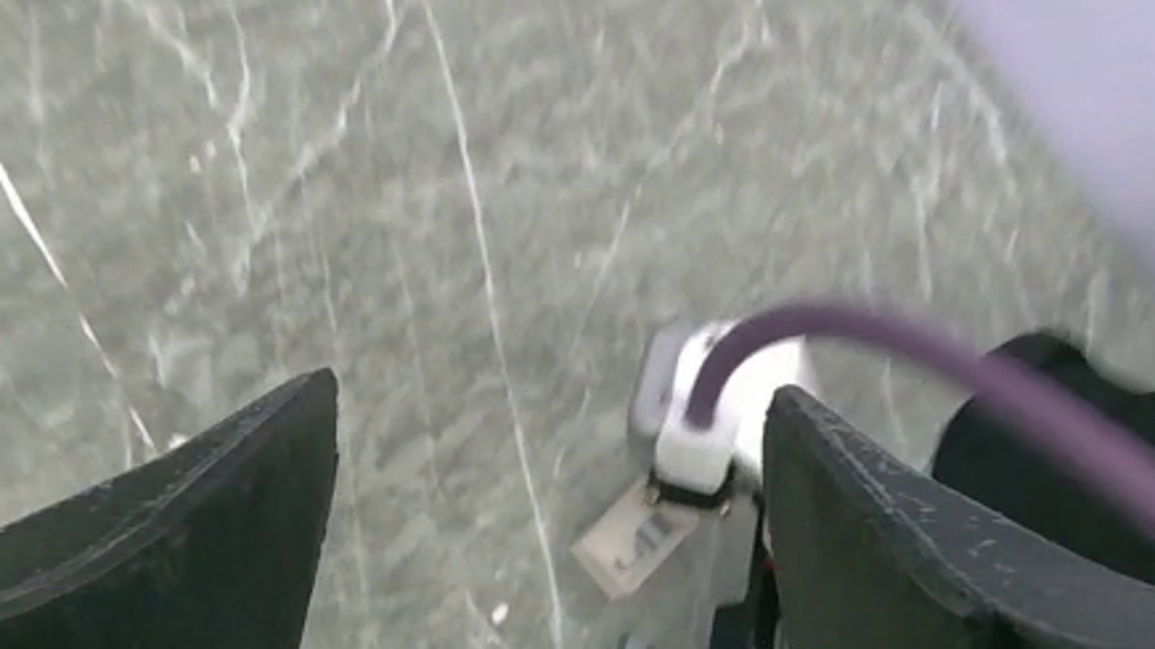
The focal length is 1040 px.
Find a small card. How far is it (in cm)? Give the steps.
Position in the image: (637, 536)
Endpoints: (608, 509), (662, 563)
Apparent span = √((662 − 608)² + (563 − 509)²) = 76 px
Actual span ≈ 3.4 cm
Depth = focal length × actual span ÷ apparent span = 1040 × 3.4 ÷ 76 = 46.5 cm
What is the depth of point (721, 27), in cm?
61.7
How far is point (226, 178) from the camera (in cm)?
44.3
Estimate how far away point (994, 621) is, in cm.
6.7
